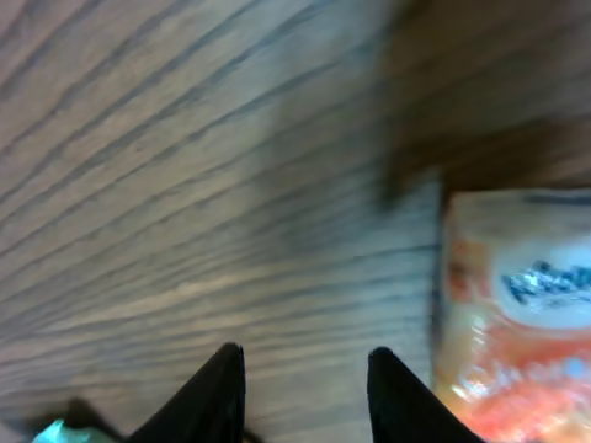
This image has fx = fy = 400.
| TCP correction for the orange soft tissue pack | right: 6 cm, then up: 2 cm |
